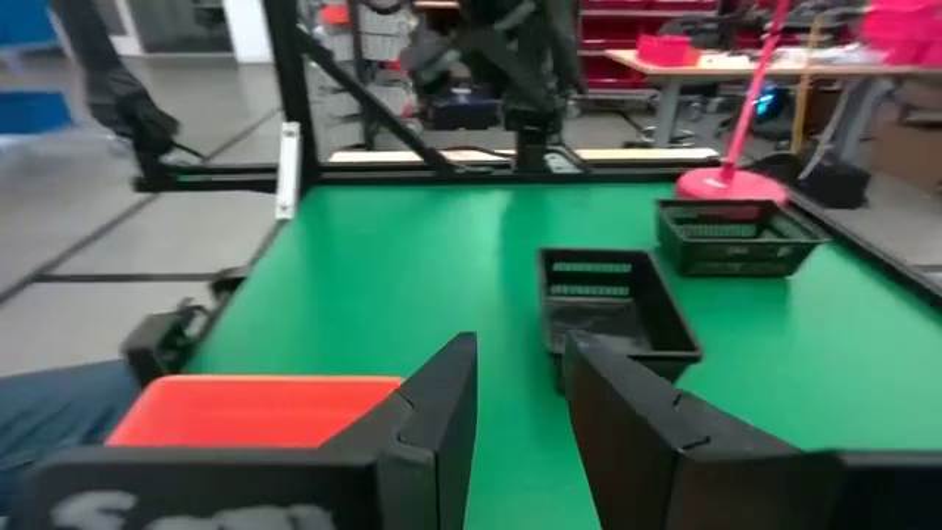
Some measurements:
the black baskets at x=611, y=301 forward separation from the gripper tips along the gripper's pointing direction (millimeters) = 341
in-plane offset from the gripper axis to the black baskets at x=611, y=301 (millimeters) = right 129, down 144
